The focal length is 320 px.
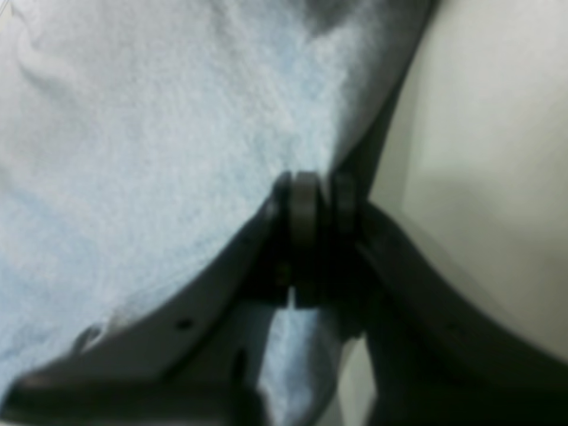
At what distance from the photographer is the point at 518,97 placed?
84 mm

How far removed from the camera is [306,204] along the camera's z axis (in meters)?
0.09

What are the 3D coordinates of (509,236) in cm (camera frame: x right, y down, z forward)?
(6.2, 0.7, 8.3)

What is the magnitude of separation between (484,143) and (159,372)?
0.317 feet

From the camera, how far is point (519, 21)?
0.09 metres

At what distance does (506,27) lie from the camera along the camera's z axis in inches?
3.44

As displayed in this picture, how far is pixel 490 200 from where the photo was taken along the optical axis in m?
0.09

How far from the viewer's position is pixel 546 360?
0.05 meters

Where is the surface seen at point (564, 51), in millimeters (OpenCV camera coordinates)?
(75, -43, 78)

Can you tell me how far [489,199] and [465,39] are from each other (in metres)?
0.05

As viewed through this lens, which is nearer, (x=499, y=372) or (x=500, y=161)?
(x=499, y=372)

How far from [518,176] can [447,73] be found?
3.9 centimetres

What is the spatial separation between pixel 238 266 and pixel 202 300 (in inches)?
0.48

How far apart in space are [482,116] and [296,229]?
64 millimetres

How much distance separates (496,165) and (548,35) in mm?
37

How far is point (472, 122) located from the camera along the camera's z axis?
0.300 ft

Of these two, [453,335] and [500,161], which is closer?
[453,335]

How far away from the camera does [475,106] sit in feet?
0.30

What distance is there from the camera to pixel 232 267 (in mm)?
76

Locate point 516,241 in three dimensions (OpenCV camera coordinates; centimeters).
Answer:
(6.3, 0.8, 8.2)
